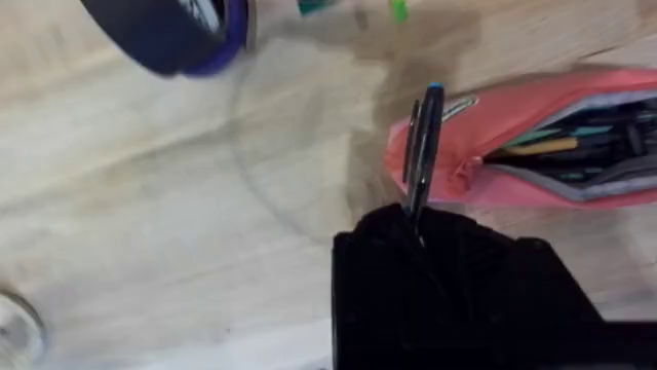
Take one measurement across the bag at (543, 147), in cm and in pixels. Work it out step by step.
Actual size ~ 9.8 cm
Opposite edges: (543, 78), (543, 206)
Size in the image = 206 - 78 = 128 px
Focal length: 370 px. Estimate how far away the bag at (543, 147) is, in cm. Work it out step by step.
Depth = focal length * actual size / size in the image = 370 * 9.8 / 128 = 28.3 cm
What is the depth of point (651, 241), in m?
0.361
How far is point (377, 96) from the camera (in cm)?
35.0
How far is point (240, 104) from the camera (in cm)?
36.4
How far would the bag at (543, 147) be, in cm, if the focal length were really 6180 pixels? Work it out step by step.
Depth = focal length * actual size / size in the image = 6180 * 9.8 / 128 = 473.2 cm
